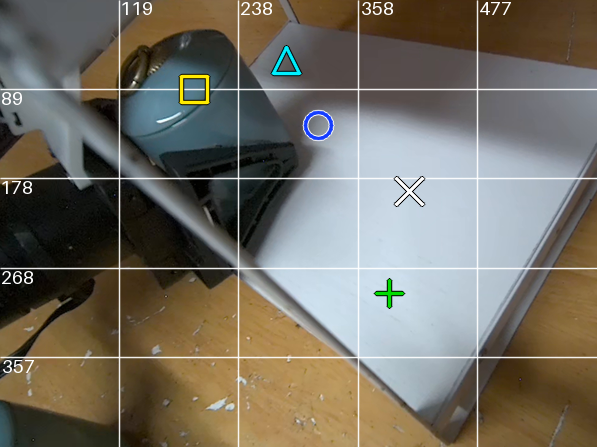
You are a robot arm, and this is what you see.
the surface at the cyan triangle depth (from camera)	357 millimetres
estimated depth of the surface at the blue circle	292 millimetres
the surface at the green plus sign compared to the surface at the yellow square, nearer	the surface at the green plus sign
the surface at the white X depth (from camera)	224 millimetres
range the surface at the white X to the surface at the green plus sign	58 millimetres
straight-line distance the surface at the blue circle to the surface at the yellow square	91 millimetres
